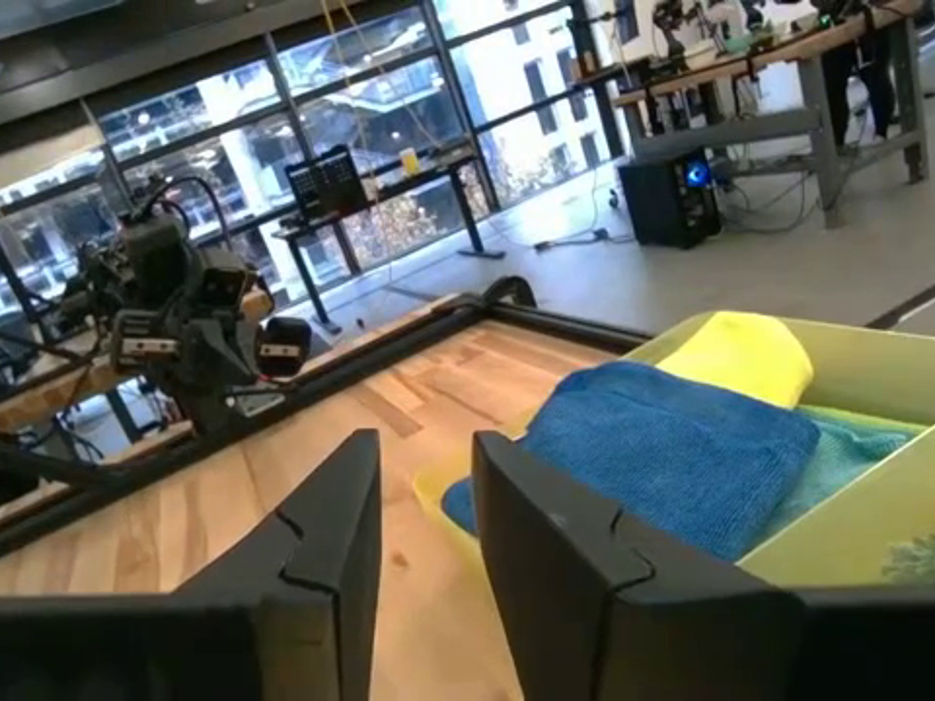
Measured along the approach axis, the fingertips are short of the blue towel at (684, 448) by 198 millimetres.
To be in line with the blue towel at (684, 448), the fingertips should slide 149 millimetres to the right.
In this image, the depth of the cloth at (741, 357) is roughly 386 millimetres.
